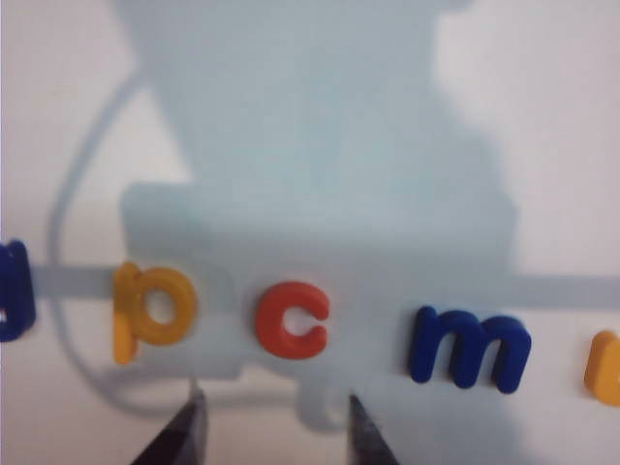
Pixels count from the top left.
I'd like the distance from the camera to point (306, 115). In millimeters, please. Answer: Point (306, 115) sits about 116 millimeters away.
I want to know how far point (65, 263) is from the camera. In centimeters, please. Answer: I'd estimate 13.2 centimeters.
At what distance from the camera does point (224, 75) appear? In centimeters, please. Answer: Close to 11.3 centimeters.
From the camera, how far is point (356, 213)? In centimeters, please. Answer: I'd estimate 12.4 centimeters.
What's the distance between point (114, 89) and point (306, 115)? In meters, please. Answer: Estimated: 0.050 meters.
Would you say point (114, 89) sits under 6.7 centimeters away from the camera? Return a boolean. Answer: false
